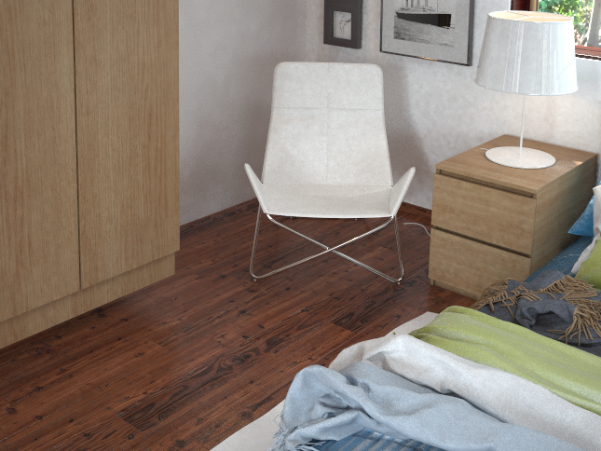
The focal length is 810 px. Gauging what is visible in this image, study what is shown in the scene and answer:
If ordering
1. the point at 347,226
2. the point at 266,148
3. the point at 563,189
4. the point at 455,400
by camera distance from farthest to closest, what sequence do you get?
the point at 347,226
the point at 266,148
the point at 563,189
the point at 455,400

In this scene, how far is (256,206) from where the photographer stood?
422 centimetres

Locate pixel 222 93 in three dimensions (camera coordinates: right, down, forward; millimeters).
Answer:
(-383, -634, 3931)

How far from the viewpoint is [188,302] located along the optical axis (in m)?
3.27

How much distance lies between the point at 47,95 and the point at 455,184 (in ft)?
5.17

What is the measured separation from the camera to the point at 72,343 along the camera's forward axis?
2.98 metres

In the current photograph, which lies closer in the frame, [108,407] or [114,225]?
[108,407]

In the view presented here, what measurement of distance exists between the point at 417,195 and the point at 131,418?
200 cm

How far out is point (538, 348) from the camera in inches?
88.5

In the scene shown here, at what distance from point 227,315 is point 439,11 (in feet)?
5.51

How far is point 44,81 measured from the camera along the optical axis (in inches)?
97.9

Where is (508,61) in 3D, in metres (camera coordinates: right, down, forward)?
(0.80, -0.62, 3.05)

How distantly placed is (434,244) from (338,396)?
141 centimetres

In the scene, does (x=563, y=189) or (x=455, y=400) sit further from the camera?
(x=563, y=189)

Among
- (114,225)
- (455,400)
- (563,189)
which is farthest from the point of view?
(563,189)

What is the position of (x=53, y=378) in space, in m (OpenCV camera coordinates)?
(-0.79, 0.48, 2.78)

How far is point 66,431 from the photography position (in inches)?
100.0

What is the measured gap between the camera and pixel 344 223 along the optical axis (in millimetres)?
4041

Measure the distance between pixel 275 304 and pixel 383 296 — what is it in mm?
431

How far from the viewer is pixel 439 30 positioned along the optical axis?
3722 mm

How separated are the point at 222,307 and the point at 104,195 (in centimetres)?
70

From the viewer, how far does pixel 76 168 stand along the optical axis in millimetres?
2687
